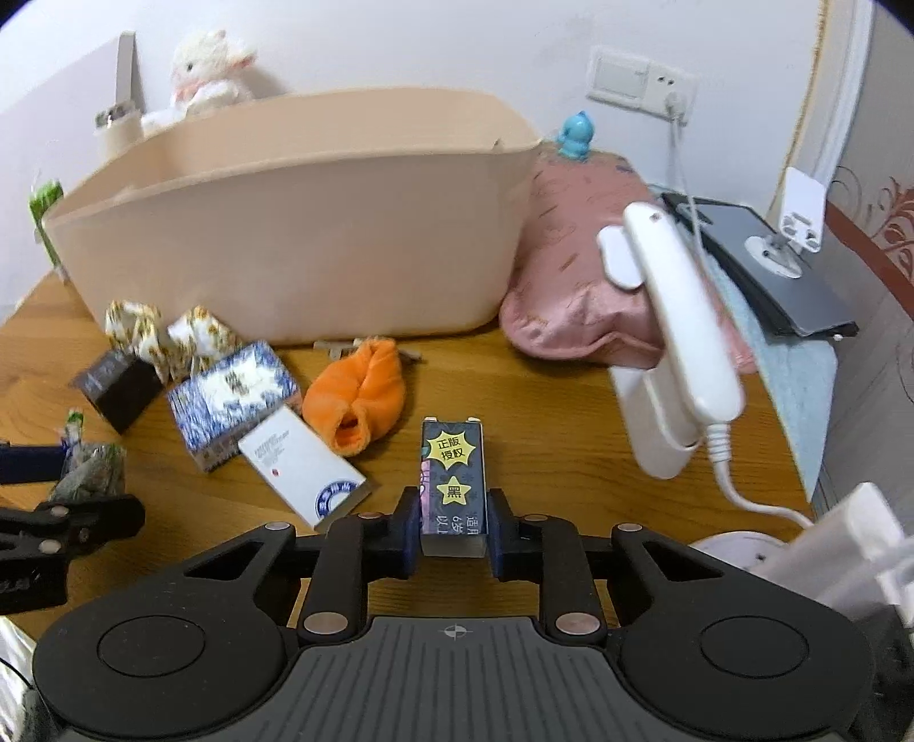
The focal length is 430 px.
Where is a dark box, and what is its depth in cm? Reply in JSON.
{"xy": [452, 483], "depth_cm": 13.3}
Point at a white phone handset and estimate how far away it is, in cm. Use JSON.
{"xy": [693, 390], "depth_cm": 15.4}
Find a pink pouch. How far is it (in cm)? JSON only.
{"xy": [563, 310], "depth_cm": 20.8}
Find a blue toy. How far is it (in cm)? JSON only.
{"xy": [576, 134], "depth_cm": 48.6}
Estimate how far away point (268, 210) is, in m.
0.163
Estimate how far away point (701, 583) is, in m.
0.062
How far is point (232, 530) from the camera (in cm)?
16.6
